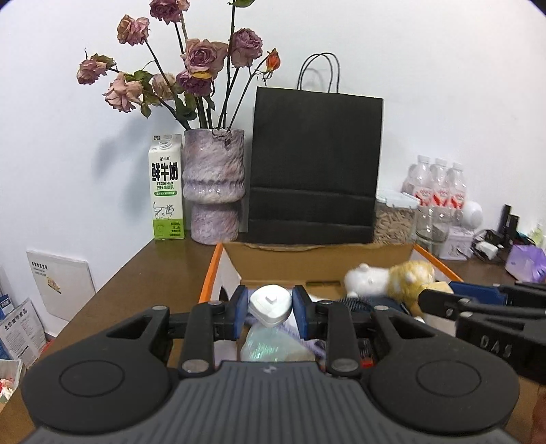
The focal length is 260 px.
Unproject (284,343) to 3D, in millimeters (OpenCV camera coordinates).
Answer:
(13, 106, 218)

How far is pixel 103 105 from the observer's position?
550 millimetres

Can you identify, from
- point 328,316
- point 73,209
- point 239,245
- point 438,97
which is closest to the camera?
point 328,316

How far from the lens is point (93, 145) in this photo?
0.589 m

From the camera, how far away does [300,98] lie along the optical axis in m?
0.449

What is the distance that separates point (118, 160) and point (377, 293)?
2.293ft

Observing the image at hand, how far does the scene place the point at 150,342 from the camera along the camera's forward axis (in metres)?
0.067

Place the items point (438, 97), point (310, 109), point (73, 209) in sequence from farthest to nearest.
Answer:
point (73, 209), point (438, 97), point (310, 109)

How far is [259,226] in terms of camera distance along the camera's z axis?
52.1 centimetres

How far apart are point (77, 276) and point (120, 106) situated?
71.1 cm

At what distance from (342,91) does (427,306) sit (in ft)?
1.769

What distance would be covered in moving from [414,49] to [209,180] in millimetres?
630

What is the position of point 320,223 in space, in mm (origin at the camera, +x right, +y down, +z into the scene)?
(101, -11, 518)

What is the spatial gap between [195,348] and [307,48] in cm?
64.3

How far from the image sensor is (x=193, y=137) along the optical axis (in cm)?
46.2

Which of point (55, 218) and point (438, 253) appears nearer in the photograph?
point (438, 253)

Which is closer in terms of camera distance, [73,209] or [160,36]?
[160,36]

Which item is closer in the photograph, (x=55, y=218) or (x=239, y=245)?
(x=239, y=245)

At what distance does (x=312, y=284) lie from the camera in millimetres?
407

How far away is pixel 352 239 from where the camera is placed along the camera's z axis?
0.522m

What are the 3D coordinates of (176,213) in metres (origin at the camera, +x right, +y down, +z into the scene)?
(-0.213, -0.035, 0.546)

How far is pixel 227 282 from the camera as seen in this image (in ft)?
1.079

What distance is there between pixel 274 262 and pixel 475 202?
0.672 m
